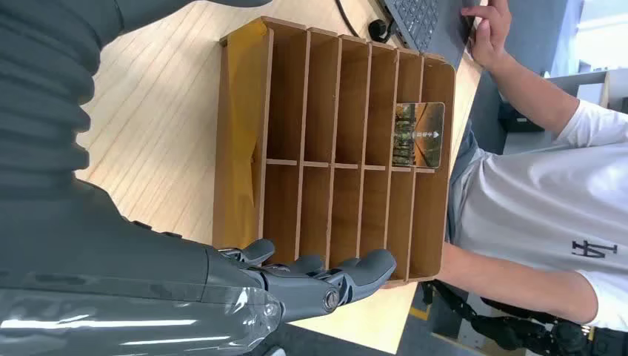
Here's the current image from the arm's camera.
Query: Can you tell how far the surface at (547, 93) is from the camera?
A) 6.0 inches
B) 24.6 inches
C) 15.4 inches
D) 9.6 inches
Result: B) 24.6 inches
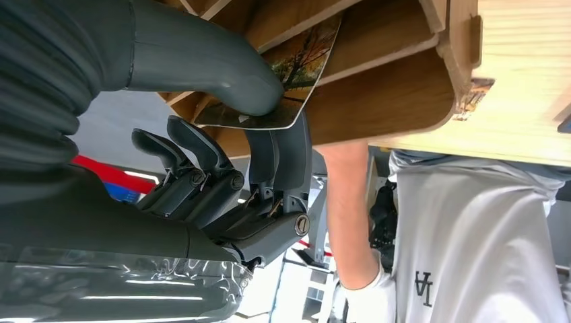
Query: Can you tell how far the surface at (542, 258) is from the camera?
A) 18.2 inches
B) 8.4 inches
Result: A) 18.2 inches
